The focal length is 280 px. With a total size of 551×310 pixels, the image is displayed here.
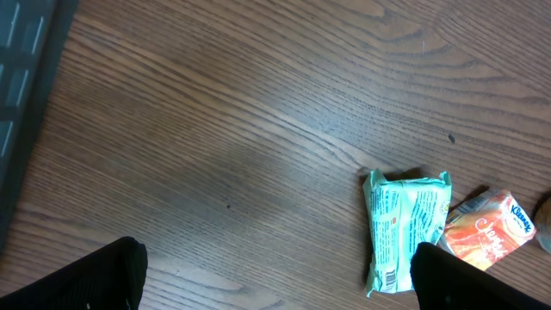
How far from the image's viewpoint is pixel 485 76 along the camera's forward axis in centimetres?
26.2

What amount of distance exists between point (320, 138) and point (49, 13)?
0.238 metres

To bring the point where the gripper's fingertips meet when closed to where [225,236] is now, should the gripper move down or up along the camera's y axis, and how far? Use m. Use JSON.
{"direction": "down", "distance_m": 0.040}

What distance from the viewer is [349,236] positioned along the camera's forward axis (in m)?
0.268

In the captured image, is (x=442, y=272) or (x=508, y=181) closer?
(x=442, y=272)

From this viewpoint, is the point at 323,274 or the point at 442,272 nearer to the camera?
the point at 442,272

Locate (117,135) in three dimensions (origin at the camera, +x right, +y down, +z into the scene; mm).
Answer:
(-137, -18, 239)

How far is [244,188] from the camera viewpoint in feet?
0.833

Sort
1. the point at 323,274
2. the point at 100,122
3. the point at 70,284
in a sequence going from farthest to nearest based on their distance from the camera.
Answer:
the point at 323,274 → the point at 100,122 → the point at 70,284

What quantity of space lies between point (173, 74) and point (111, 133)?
0.242 ft

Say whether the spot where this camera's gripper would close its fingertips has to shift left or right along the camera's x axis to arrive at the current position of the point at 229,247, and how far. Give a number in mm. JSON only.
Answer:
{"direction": "left", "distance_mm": 43}

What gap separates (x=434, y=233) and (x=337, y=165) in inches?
4.06

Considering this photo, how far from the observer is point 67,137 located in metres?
0.236

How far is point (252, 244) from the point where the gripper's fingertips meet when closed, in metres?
0.174

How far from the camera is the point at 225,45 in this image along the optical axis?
0.780ft

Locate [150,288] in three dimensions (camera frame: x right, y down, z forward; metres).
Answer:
(-0.117, 0.123, 0.258)

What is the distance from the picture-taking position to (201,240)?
0.256 meters

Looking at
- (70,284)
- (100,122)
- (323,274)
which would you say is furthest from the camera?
(323,274)

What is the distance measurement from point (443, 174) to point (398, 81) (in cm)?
9.4

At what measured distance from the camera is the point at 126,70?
0.233 m

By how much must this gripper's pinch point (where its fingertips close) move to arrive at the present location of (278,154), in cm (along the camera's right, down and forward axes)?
(0.3, -3.5, 15.8)

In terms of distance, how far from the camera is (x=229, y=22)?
236 millimetres

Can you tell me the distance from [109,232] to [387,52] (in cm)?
29.7

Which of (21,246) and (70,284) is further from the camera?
(21,246)

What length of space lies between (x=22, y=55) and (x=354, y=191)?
290 mm

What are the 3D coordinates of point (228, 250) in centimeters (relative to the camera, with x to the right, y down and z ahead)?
(-4.5, 8.7, 26.0)

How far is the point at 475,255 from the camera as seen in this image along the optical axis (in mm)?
251
